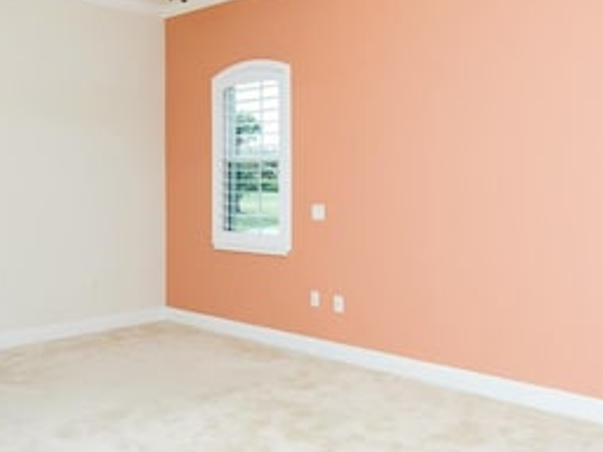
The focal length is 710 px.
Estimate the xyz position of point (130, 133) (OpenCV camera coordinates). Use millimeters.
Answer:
(-1575, -855, 6353)

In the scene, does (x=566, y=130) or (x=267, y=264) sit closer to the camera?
(x=566, y=130)

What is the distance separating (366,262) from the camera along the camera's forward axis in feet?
16.9

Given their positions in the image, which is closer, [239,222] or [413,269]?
[413,269]

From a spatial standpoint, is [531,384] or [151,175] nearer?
[531,384]

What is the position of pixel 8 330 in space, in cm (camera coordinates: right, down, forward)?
(-234, 83, 551)

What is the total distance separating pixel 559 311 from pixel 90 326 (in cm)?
377

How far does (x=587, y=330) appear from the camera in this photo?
416 cm

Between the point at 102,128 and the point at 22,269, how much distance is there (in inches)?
55.6

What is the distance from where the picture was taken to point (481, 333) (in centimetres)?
459

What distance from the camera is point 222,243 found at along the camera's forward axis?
242 inches

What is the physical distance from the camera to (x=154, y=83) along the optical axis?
21.4 ft

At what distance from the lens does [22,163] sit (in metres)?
5.56

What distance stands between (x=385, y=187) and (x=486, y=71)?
3.41 ft

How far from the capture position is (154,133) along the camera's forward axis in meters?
6.55

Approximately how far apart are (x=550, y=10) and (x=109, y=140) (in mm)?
3740

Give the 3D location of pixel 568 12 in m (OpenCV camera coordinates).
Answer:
(1.49, -1.21, 4.11)

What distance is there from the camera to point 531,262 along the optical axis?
437cm

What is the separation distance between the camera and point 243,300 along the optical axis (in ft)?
19.7

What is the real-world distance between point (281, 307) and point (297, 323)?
200 mm

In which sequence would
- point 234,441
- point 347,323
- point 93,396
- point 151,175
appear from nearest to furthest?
point 234,441
point 93,396
point 347,323
point 151,175

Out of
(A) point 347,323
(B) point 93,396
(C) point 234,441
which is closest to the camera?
(C) point 234,441

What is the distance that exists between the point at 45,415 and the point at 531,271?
9.60ft
